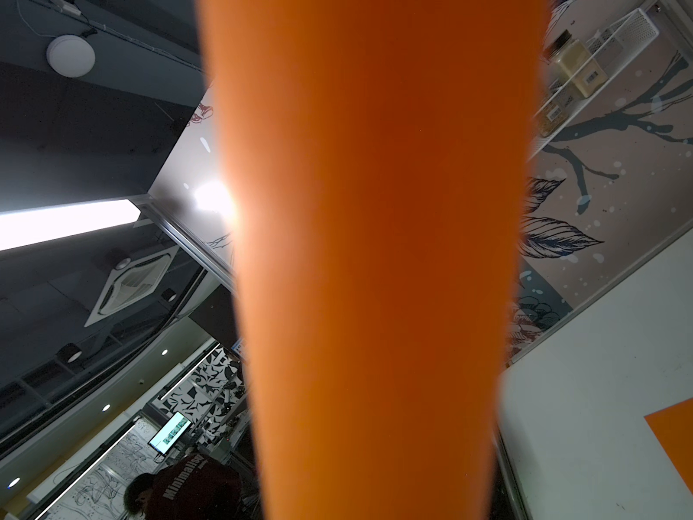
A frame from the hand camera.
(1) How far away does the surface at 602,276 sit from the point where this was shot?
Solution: 632 mm.
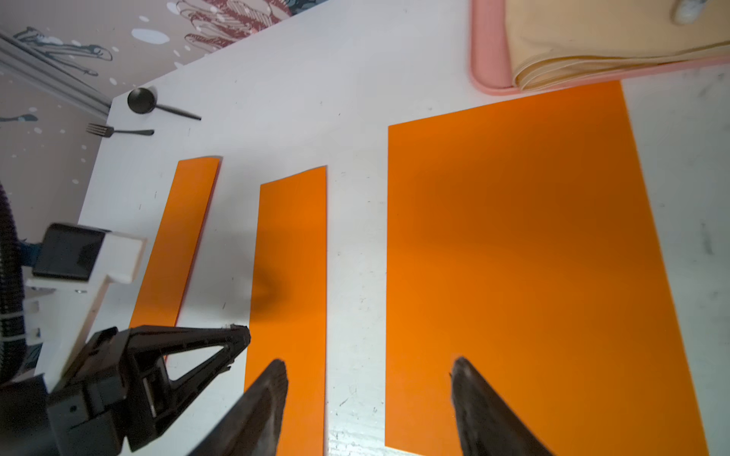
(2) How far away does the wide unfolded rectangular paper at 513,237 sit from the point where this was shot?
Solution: 225 mm.
